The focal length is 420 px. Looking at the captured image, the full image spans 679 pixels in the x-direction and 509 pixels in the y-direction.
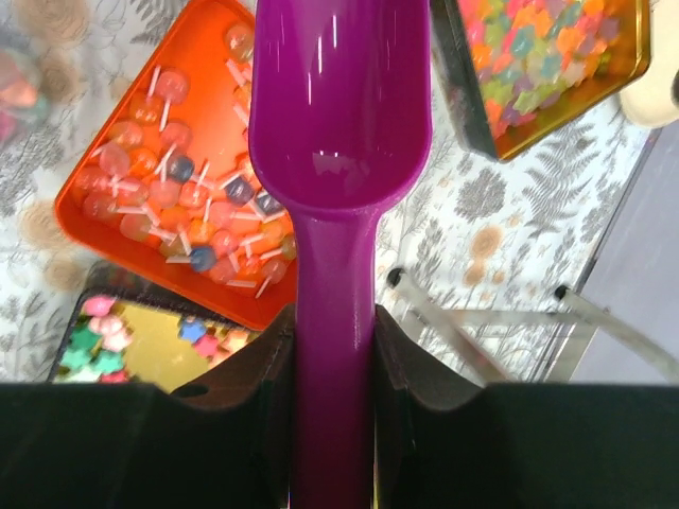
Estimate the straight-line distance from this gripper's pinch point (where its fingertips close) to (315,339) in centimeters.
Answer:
4.0

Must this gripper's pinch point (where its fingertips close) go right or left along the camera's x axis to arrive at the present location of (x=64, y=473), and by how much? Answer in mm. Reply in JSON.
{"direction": "left", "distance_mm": 19}

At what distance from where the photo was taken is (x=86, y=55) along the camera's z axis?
0.894 ft

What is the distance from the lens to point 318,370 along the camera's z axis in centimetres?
10.8

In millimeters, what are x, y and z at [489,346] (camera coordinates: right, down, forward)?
(200, 116, 554)

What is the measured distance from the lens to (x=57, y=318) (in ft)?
1.12

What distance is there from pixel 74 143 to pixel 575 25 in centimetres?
42.8

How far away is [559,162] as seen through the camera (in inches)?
17.86

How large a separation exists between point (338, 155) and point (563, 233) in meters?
0.47

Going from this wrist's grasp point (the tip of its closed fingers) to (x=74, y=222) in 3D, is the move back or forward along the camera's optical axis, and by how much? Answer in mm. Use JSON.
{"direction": "forward", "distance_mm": 130}

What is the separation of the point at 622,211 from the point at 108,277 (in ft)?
1.93

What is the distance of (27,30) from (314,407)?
301mm

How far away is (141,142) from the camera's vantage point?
300 millimetres

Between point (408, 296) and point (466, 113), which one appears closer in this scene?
point (466, 113)

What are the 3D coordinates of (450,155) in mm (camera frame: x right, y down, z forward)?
(107, -101, 402)

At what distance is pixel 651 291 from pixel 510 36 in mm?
359

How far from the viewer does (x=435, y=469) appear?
0.06 meters

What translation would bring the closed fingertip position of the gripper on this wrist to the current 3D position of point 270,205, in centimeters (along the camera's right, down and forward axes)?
(-5.8, -6.5, 20.3)

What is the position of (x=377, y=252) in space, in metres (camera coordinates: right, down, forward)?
(0.038, -0.007, 0.422)

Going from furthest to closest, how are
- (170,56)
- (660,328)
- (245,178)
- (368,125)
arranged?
(660,328) > (245,178) > (170,56) > (368,125)

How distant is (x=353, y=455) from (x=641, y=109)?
51.6 centimetres

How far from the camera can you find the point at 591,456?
0.03 m

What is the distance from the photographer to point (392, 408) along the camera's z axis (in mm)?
75

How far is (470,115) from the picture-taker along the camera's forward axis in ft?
1.15

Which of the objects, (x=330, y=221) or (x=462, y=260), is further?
(x=462, y=260)

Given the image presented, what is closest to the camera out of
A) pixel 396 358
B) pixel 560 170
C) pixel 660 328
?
pixel 396 358

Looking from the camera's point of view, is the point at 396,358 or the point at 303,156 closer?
the point at 396,358
